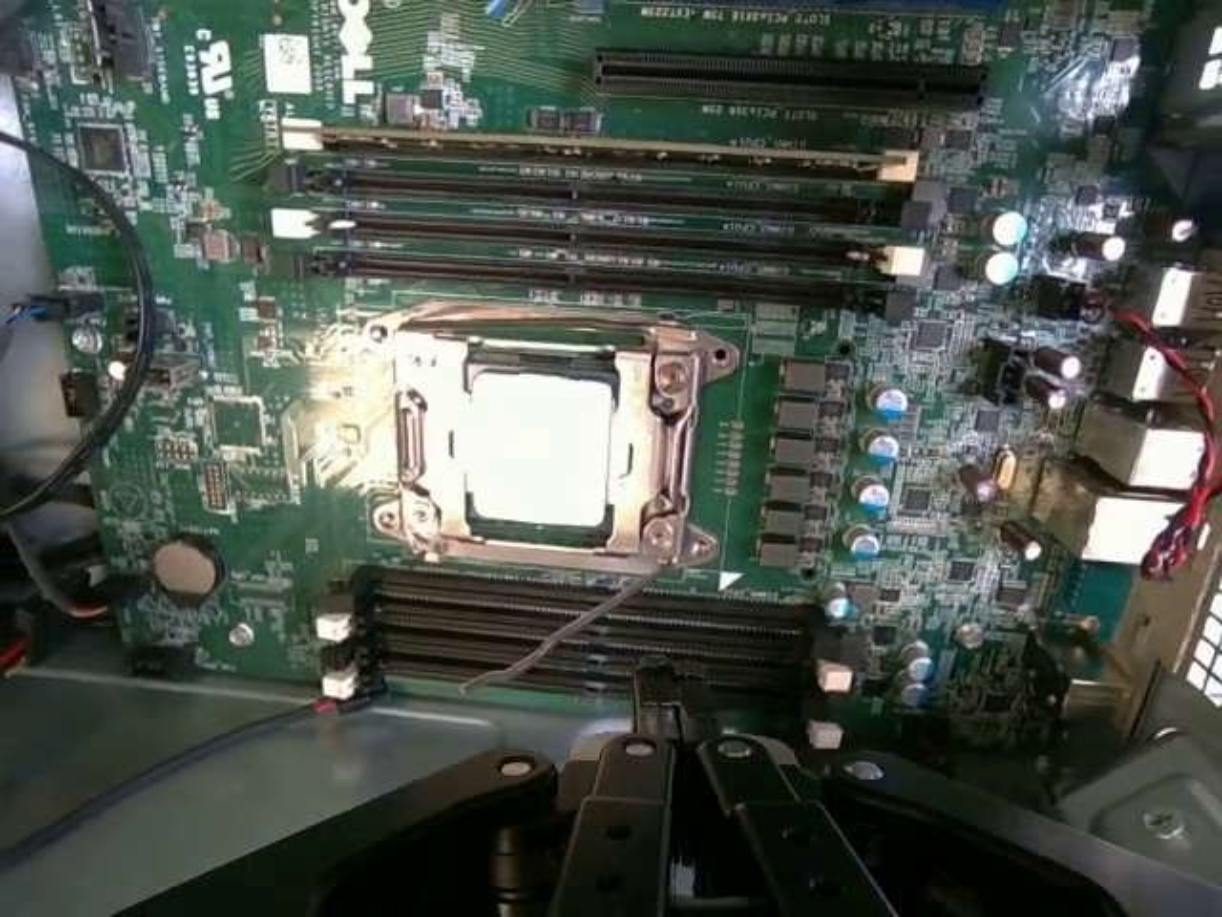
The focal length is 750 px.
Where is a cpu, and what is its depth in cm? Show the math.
Pixel: (543, 449)
Edges: (455, 444), (607, 453)
Apparent size = sqrt((607 - 455)^2 + (453 - 444)^2) = 152 px
Real size ≈ 4.3 cm
Depth = focal length * real size / apparent size = 750 * 4.3 / 152 = 21.2 cm
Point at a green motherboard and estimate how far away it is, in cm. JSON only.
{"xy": [209, 459], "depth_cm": 22.9}
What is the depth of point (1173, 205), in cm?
18.2
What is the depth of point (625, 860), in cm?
7.8
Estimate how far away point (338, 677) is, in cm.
23.0
